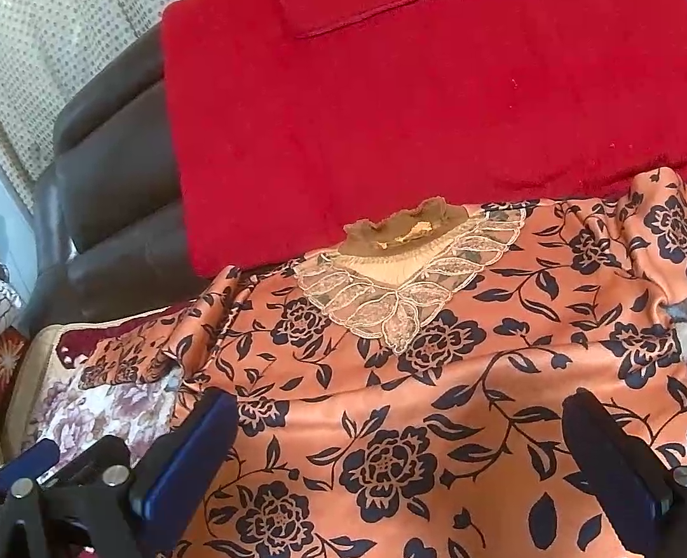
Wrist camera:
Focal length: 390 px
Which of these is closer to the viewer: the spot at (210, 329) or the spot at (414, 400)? spot at (414, 400)
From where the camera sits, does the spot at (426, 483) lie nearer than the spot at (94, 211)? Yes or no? yes
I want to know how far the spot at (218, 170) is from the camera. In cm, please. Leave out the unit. 56.0
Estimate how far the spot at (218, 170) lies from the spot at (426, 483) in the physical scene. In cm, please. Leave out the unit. 50.2
